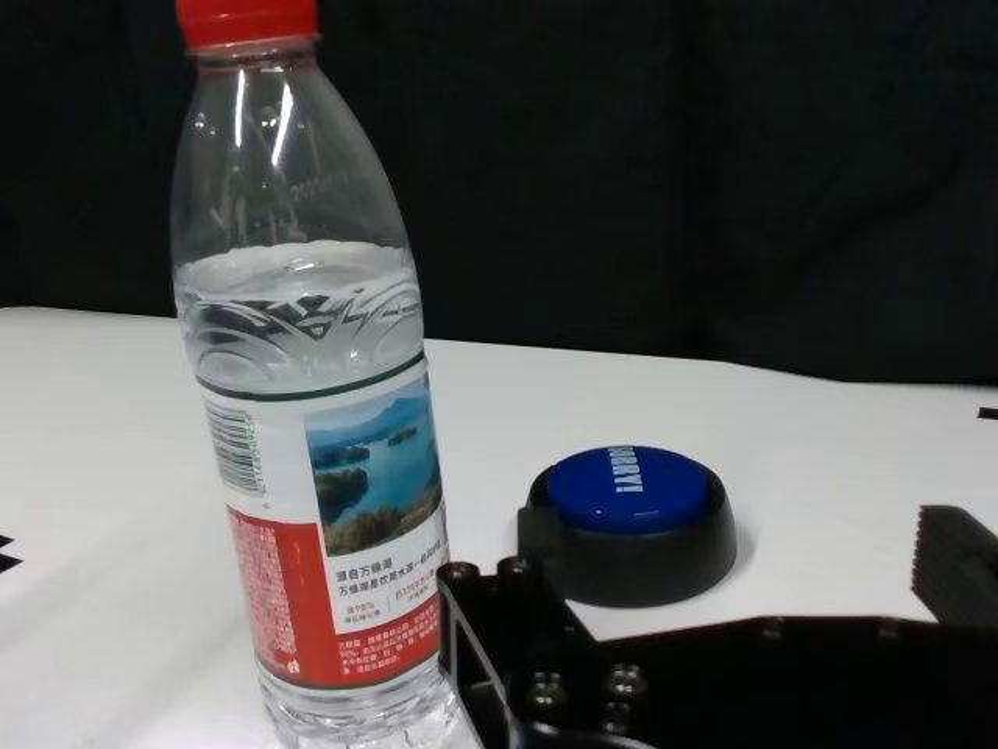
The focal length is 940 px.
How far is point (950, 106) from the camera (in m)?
0.486
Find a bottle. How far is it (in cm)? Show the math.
Position in the image: (297, 287)
Opposite edges: (200, 385), (424, 360)
Apparent size = √((424 − 200)² + (385 − 360)²) = 225 px
Actual size ≈ 5.8 cm
Distance = focal length × actual size / apparent size = 940 × 5.8 / 225 = 24.2 cm
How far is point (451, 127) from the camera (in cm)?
59.9
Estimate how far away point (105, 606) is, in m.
0.386
